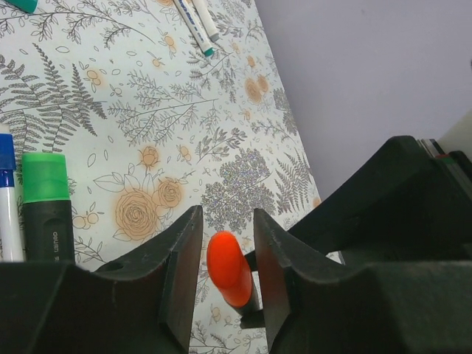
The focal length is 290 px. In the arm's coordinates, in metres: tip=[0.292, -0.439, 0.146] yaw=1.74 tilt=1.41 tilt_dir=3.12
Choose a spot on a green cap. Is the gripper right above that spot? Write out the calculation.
Green cap: pixel (45, 171)
Spot straight below the gripper: (106, 246)
Error right in the image ≈ -0.059 m
Error up in the image ≈ 0.035 m
Image right, in the arm's axes = (cos(yaw), sin(yaw)) = (cos(1.74), sin(1.74)) = (-0.168, 0.986)
Image up, in the arm's axes = (-sin(yaw), cos(yaw)) = (-0.986, -0.168)
Move = error right × image right + error up × image up = -0.059 × (-0.168, 0.986) + 0.035 × (-0.986, -0.168) = (-0.025, -0.064) m
Goal = tip + move = (0.292, -0.439) + (-0.025, -0.064) = (0.267, -0.503) m
Length of the move = √((-0.025)² + (-0.064)²) = 0.069 m
Lined up (within 0.02 m)? 0.069 ≥ 0.02, so no
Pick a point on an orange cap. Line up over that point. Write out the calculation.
Orange cap: pixel (228, 267)
Spot straight below the gripper: (106, 246)
Error right in the image ≈ -0.014 m (as if seen from straight overhead; perspective puts the point's pixel right of the landing spot)
Error up in the image ≈ -0.029 m
Image right, in the arm's axes = (cos(yaw), sin(yaw)) = (cos(1.74), sin(1.74)) = (-0.168, 0.986)
Image up, in the arm's axes = (-sin(yaw), cos(yaw)) = (-0.986, -0.168)
Move = error right × image right + error up × image up = -0.014 × (-0.168, 0.986) + (-0.029) × (-0.986, -0.168) = (0.031, -0.009) m
Goal = tip + move = (0.292, -0.439) + (0.031, -0.009) = (0.323, -0.448) m
Length of the move = √(0.031² + (-0.009)²) = 0.032 m
Lined up before the move (within 0.02 m)? 0.032 ≥ 0.02, so no
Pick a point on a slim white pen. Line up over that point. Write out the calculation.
Slim white pen: pixel (10, 235)
Spot straight below the gripper: (106, 246)
Error right in the image ≈ -0.064 m
Error up in the image ≈ -0.005 m (as if seen from straight overhead; perspective puts the point's pixel above the landing spot)
Image right, in the arm's axes = (cos(yaw), sin(yaw)) = (cos(1.74), sin(1.74)) = (-0.168, 0.986)
Image up, in the arm's axes = (-sin(yaw), cos(yaw)) = (-0.986, -0.168)
Move = error right × image right + error up × image up = -0.064 × (-0.168, 0.986) + (-0.005) × (-0.986, -0.168) = (0.016, -0.062) m
Goal = tip + move = (0.292, -0.439) + (0.016, -0.062) = (0.308, -0.501) m
Length of the move = √(0.016² + (-0.062)²) = 0.064 m
Lined up before the move (within 0.02 m)? 0.064 ≥ 0.02, so no
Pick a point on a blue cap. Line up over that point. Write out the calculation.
Blue cap: pixel (10, 162)
Spot straight below the gripper: (106, 246)
Error right in the image ≈ -0.077 m
Error up in the image ≈ 0.035 m
Image right, in the arm's axes = (cos(yaw), sin(yaw)) = (cos(1.74), sin(1.74)) = (-0.168, 0.986)
Image up, in the arm's axes = (-sin(yaw), cos(yaw)) = (-0.986, -0.168)
Move = error right × image right + error up × image up = -0.077 × (-0.168, 0.986) + 0.035 × (-0.986, -0.168) = (-0.022, -0.082) m
Goal = tip + move = (0.292, -0.439) + (-0.022, -0.082) = (0.270, -0.521) m
Length of the move = √((-0.022)² + (-0.082)²) = 0.085 m
Lined up before the move (within 0.02 m)? 0.085 ≥ 0.02, so no
